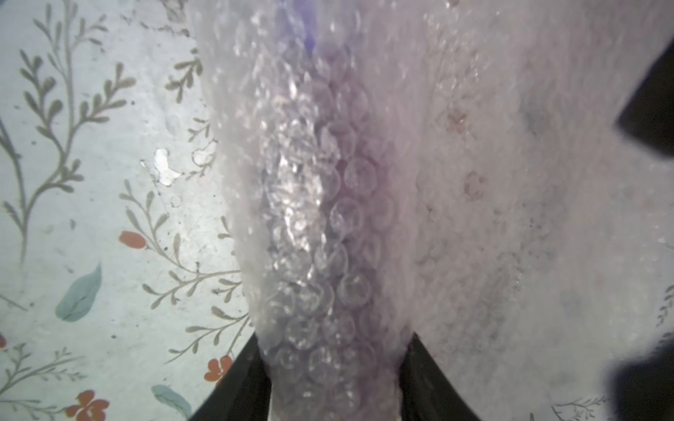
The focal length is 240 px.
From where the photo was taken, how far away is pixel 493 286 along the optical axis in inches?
6.00

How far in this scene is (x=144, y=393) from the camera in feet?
0.403

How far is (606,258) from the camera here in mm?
168

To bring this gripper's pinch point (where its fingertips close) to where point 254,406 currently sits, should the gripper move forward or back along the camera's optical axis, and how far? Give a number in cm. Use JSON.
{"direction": "back", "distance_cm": 2.5}

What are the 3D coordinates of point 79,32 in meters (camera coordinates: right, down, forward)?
(-0.098, -0.062, 0.090)

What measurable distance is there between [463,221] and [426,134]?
5.4 centimetres

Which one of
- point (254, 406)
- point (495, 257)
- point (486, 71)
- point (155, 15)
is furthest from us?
point (495, 257)

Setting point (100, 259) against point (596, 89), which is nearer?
point (100, 259)

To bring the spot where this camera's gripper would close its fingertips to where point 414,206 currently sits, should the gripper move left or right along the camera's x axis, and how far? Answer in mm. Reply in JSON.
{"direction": "right", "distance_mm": 44}

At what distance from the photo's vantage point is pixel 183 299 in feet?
0.385

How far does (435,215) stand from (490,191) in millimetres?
37

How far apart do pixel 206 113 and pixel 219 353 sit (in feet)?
0.375

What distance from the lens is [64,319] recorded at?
0.357 ft

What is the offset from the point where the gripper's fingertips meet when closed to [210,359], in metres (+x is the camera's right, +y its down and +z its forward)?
(-0.067, 0.026, 0.031)

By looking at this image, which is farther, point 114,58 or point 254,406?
point 114,58

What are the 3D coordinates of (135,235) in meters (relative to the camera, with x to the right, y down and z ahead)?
(-0.091, 0.012, 0.108)

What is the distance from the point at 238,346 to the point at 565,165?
0.218 meters

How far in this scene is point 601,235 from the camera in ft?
0.533

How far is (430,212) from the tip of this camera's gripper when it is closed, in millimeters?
82

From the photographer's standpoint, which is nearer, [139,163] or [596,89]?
[139,163]

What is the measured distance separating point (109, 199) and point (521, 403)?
0.292 metres

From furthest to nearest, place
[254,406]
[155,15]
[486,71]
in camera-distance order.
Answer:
[486,71] → [155,15] → [254,406]

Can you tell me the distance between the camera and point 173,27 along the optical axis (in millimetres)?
96

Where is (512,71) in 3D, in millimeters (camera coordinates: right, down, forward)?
(96, -68, 127)

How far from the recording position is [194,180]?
0.108 meters

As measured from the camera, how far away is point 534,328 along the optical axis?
167mm
